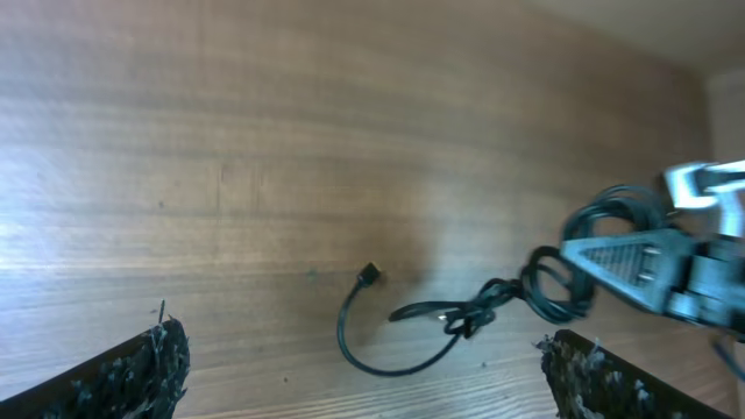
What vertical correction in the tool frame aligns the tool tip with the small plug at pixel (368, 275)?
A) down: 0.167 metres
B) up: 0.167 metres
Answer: A
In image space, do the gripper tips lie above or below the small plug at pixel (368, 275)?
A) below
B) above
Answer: A
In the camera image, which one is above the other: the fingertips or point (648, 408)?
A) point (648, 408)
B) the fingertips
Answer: B
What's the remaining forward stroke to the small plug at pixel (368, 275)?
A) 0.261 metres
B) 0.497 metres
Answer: A
